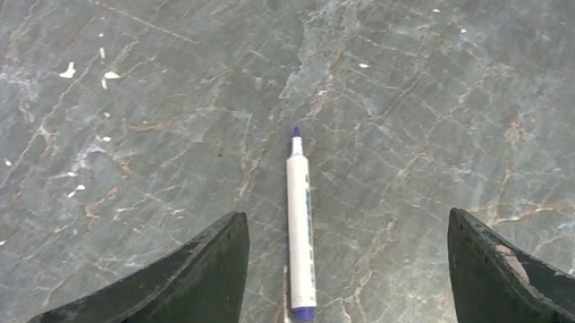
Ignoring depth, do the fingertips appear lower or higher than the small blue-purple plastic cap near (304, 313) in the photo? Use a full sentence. The fingertips are higher in the photo.
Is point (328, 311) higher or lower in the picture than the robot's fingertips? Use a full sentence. In the picture, point (328, 311) appears lower than the robot's fingertips.
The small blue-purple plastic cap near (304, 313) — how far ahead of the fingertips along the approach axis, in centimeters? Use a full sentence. The gripper's remaining advance to be level with the small blue-purple plastic cap near (304, 313) is 2.3 centimeters.
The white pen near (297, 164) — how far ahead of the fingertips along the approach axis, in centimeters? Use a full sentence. The gripper's remaining advance to be level with the white pen near (297, 164) is 10.1 centimeters.
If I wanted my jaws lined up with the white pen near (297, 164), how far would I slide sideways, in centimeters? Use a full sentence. The sideways correction needed to align the end effector with the white pen near (297, 164) is 3.0 centimeters left.
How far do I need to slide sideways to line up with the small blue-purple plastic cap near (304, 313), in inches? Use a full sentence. The lateral move that lines the hand up with the small blue-purple plastic cap near (304, 313) is 0.9 inches left.
